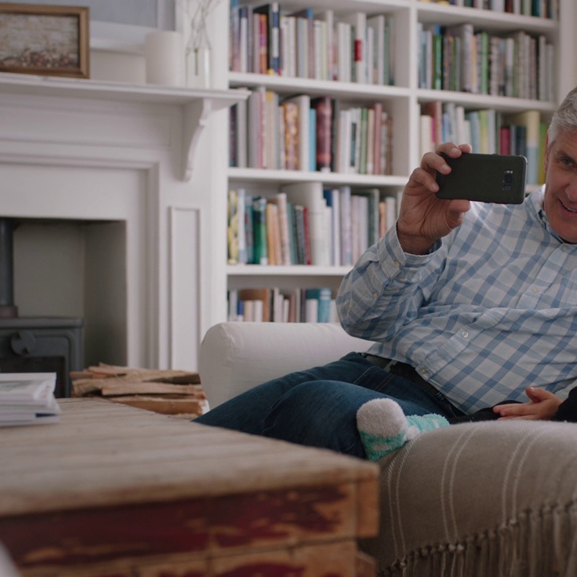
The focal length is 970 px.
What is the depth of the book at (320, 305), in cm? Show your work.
Endpoints: (319, 287), (319, 323)
True size ≈ 12.4 cm
Apparent size = 323 − 287 = 36 px
Depth = focal length × true size / apparent size = 970 × 12.4 / 36 = 334.1 cm
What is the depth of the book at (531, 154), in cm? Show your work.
Endpoints: (518, 112), (542, 184)
True size ≈ 28.3 cm
Apparent size = √((542 − 518)² + (184 − 112)²) = 76 px
Depth = focal length × true size / apparent size = 970 × 28.3 / 76 = 361.2 cm
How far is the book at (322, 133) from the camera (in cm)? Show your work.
Endpoints: (322, 97), (327, 171)
True size ≈ 25.6 cm
Apparent size = √((327 − 322)² + (171 − 97)²) = 74 px
Depth = focal length × true size / apparent size = 970 × 25.6 / 74 = 335.6 cm
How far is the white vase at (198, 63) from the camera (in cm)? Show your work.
Endpoints: (205, 43), (206, 88)
True size ≈ 14.0 cm
Apparent size = √((206 − 205)² + (88 − 43)²) = 45 px
Depth = focal length × true size / apparent size = 970 × 14.0 / 45 = 301.8 cm
